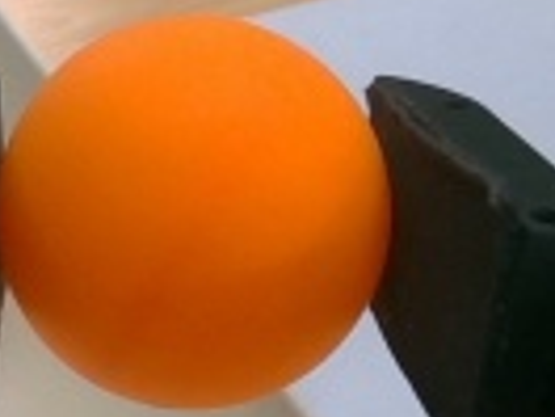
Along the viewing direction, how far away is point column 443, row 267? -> 9.6 cm.
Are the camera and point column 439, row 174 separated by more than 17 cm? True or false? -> False.
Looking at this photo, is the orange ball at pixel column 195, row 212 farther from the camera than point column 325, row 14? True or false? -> False.
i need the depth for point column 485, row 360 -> 8.8 cm.
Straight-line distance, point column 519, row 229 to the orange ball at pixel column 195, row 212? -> 3.0 cm.
